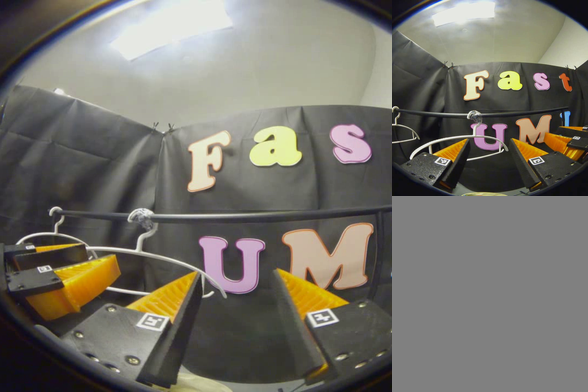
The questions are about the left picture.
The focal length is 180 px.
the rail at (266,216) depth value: 10.0 in.
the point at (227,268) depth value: 24.9 in.
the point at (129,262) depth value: 29.2 in.
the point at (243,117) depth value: 35.3 in.
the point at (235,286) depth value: 23.0 in.
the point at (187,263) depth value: 29.0 in.
